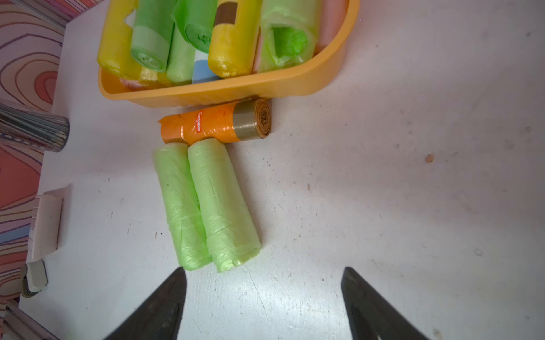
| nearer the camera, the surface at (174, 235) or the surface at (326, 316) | the surface at (326, 316) |
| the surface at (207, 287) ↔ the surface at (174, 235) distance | 8.5 cm |
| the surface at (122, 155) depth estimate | 36.4 cm |
